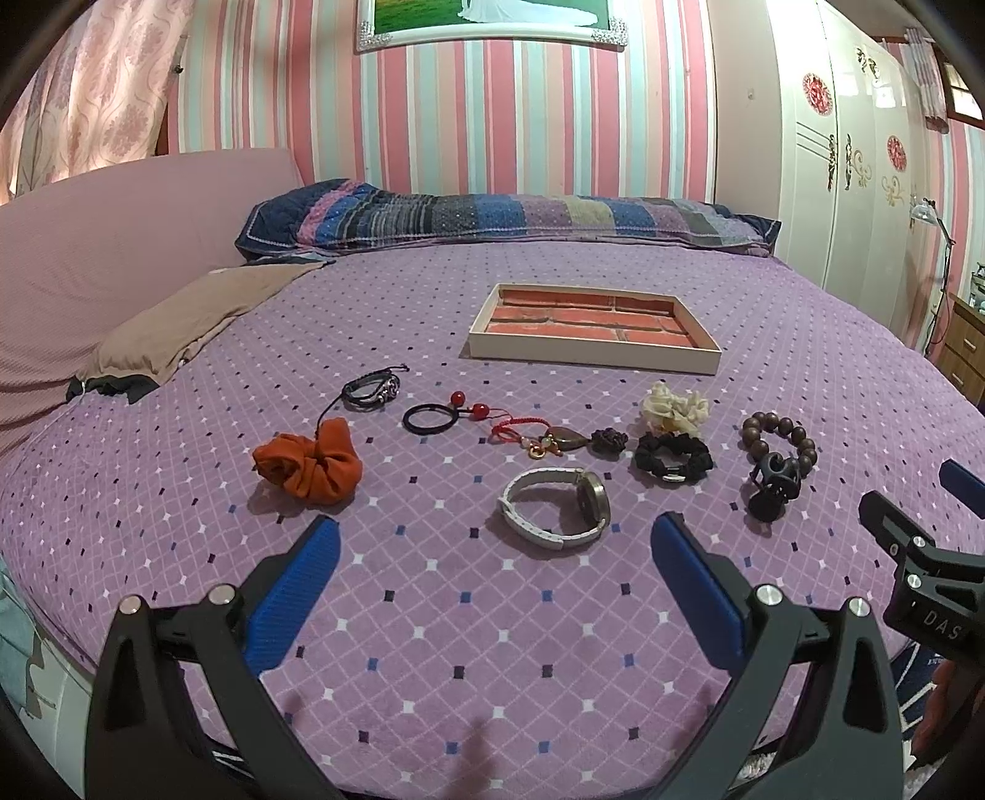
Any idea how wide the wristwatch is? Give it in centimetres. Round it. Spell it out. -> eight centimetres
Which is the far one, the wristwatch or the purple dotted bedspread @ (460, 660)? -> the wristwatch
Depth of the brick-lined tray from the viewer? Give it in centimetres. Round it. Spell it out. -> sixty centimetres
